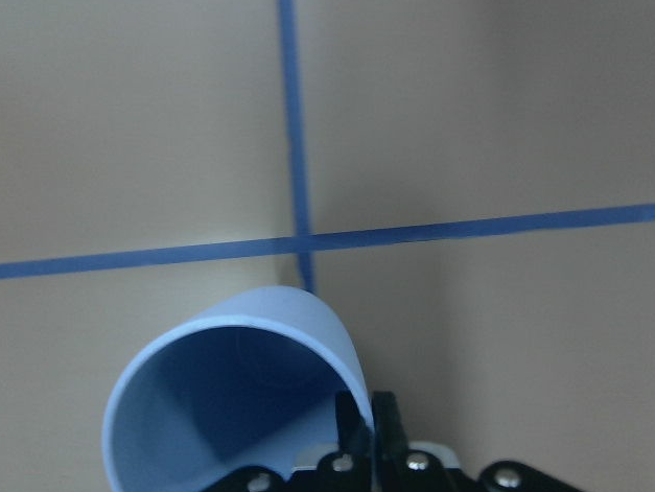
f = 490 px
Prompt: If I drew a straight line from pixel (611, 325) to pixel (329, 180), how long would it be (mm)?
Response: Approximately 189 mm.

Prompt: What's the z-distance of pixel (3, 457) from the camera (mm)?
Response: Approximately 333 mm.

Prompt: Looking at this photo, what's the depth of pixel (610, 459) (mm)?
Response: Approximately 300 mm.

Prompt: Does pixel (508, 210) lie beyond 600 mm of the camera?
Response: No.

Prompt: Distance from pixel (508, 210) to pixel (3, 457) (mm)?
Response: Approximately 368 mm.

Prompt: How far apart are pixel (134, 90) and pixel (117, 185) in real space, point to point (mm)?
Response: Approximately 58 mm.

Prompt: What distance is pixel (117, 185) from the camera at (mm)?
Response: Approximately 300 mm.

Prompt: Estimate depth: pixel (134, 90). Answer in mm.
Response: Approximately 291 mm.

